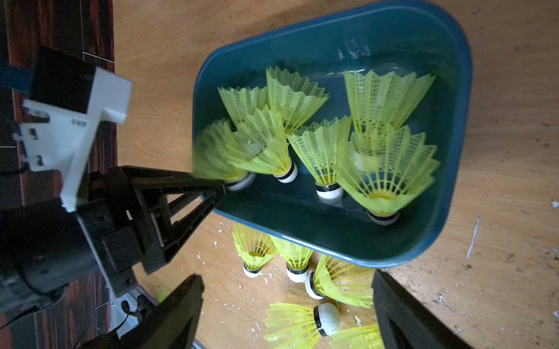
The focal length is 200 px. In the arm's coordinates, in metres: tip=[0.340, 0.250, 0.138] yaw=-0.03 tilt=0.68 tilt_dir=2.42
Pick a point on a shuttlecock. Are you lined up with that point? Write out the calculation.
Shuttlecock: pixel (295, 96)
Where the gripper would land if it went straight down: (338, 229)
Gap right in the picture ≈ -0.034 m
Gap up in the picture ≈ 0.110 m
Picture right, in the arm's axes = (cos(yaw), sin(yaw)) = (cos(-0.03), sin(-0.03)) = (1.000, -0.030)
Picture up, in the arm's axes = (-sin(yaw), cos(yaw)) = (0.030, 1.000)
Move = gap right · picture right + gap up · picture up = -0.034 · (1.000, -0.030) + 0.110 · (0.030, 1.000) = (-0.031, 0.111) m
Goal = tip + move = (0.340, 0.250) + (-0.031, 0.111) = (0.309, 0.361) m
Distance to move = √((-0.031)² + 0.111²) = 0.115 m
Lined up (within 0.02 m)? 0.115 ≥ 0.02, so no
